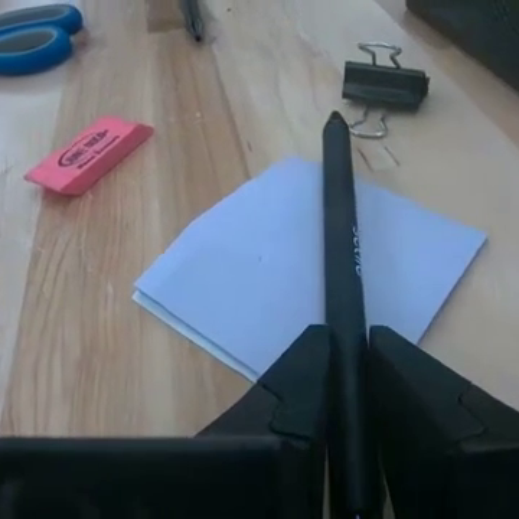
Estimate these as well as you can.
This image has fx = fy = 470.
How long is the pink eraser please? ~4.4 cm.
